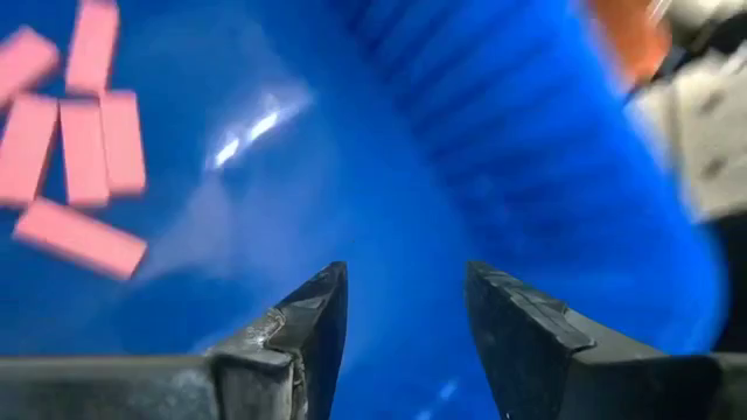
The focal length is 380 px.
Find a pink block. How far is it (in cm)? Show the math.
Location: (58, 229)
Edges: (72, 259), (88, 217)
Span in the image = sqrt((88 - 72)**2 + (259 - 217)**2) = 45 px
True span ~ 3.1 cm
Distance = focal length * true span / span in the image = 380 * 3.1 / 45 = 26.2 cm
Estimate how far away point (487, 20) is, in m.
0.27
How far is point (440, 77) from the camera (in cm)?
32.3
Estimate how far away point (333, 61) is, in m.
0.38
